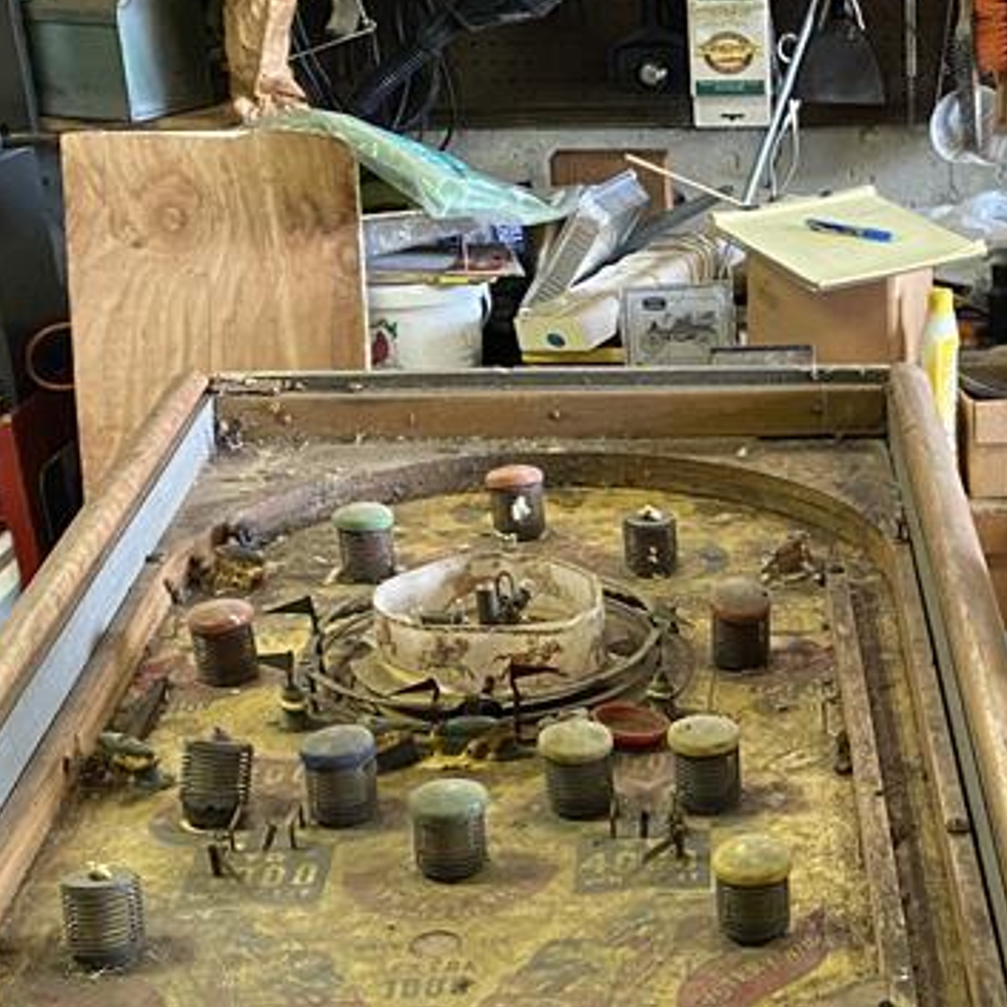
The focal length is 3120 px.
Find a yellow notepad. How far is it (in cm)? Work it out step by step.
Location: (842, 241)
Opposite edges: (711, 221), (982, 249)
Apparent span = sqrt((982 - 711)**2 + (249 - 221)**2) = 272 px
Actual span ~ 22.6 cm
Distance = focal length * actual span / apparent span = 3120 * 22.6 / 272 = 259.2 cm
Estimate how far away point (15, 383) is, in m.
2.76
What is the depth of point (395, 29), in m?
3.00
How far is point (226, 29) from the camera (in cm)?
288.2
